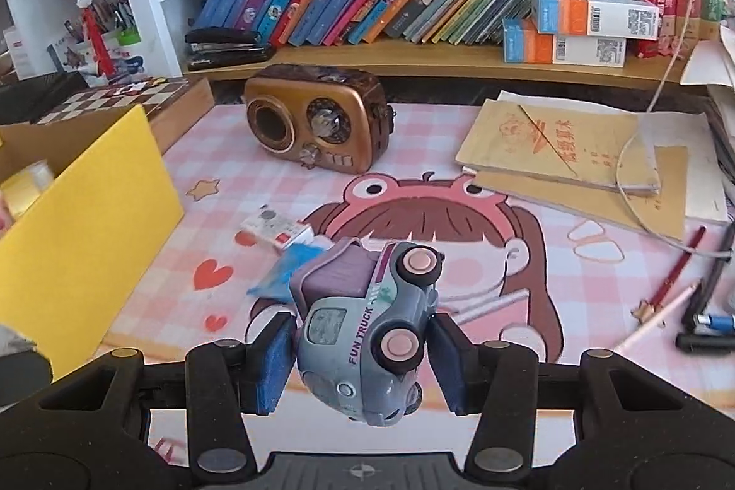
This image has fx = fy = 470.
To move the yellow box at pixel (67, 266) away from the middle of the image, do I slide it left or right?
=> Left
Which direction, left or right, would a camera pan that heads away from the yellow box at pixel (67, 266)?
=> Right
